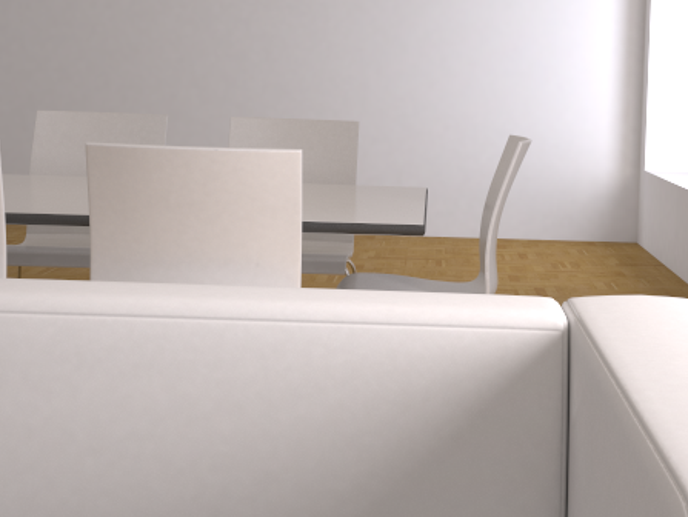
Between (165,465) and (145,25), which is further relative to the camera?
(145,25)

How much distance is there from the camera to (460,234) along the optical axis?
950 centimetres

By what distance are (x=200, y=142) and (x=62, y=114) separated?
173 inches

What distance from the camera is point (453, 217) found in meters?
9.50

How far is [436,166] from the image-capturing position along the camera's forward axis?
372 inches

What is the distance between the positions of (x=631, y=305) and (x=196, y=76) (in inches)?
323

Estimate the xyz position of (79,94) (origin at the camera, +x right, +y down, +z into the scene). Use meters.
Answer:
(-1.79, -1.13, 9.55)

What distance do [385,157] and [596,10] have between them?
179cm

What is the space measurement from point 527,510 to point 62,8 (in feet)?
28.1

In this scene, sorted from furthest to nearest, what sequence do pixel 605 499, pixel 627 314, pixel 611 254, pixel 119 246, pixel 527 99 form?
pixel 527 99 > pixel 611 254 > pixel 119 246 > pixel 627 314 > pixel 605 499

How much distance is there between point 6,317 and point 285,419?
0.30 metres

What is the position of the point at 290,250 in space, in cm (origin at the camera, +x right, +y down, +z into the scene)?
(-12, -2, 316)

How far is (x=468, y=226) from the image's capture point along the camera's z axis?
9.50 meters

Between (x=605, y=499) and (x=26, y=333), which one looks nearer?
(x=605, y=499)

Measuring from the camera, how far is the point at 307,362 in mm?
1435

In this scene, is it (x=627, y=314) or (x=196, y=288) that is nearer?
(x=627, y=314)

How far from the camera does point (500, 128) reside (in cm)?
939

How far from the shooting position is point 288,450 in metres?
1.43

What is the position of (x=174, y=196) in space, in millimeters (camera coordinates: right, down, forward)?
(-371, -141, 3098)

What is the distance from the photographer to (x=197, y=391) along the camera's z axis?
56.6 inches

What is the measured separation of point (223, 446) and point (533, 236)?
817 cm

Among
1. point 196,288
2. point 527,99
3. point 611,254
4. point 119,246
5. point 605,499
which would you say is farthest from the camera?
point 527,99

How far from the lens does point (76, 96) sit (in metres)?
9.55
